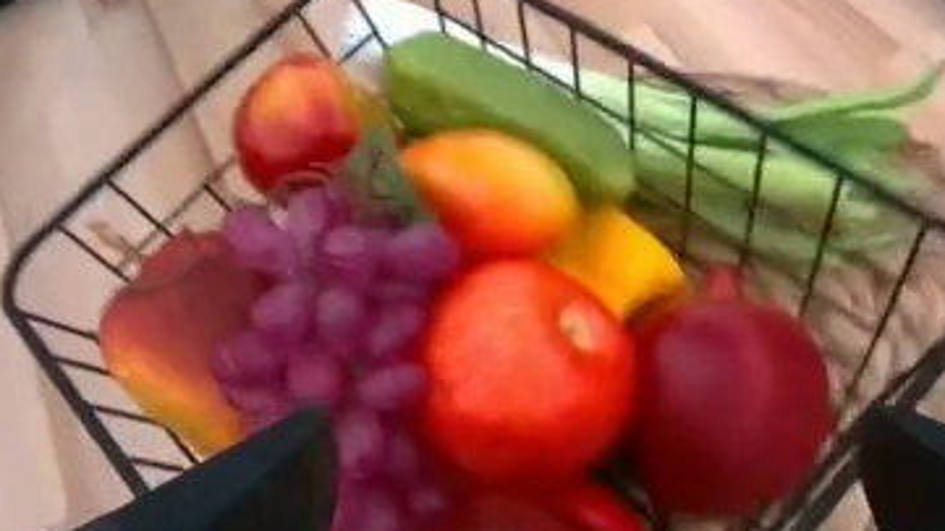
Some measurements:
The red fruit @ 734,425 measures 2.7 inches across.
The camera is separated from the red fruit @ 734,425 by 10.8 inches.
